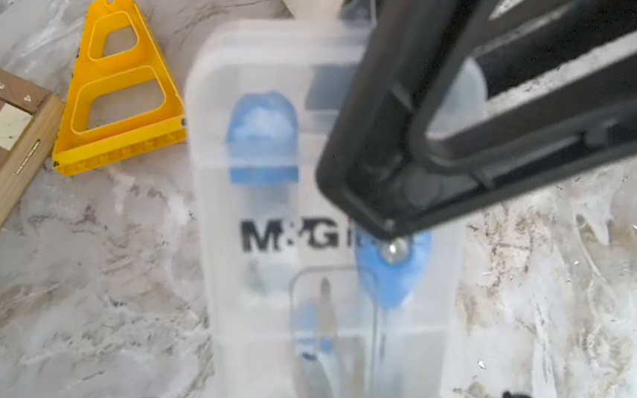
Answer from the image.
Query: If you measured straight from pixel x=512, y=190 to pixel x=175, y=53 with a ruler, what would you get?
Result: roughly 13.4 in
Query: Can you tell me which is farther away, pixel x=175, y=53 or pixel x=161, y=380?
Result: pixel x=175, y=53
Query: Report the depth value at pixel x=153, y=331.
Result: roughly 12.2 in
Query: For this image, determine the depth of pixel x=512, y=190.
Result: roughly 2.8 in
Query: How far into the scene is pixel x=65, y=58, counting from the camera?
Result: roughly 15.0 in
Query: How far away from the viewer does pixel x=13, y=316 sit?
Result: roughly 12.9 in
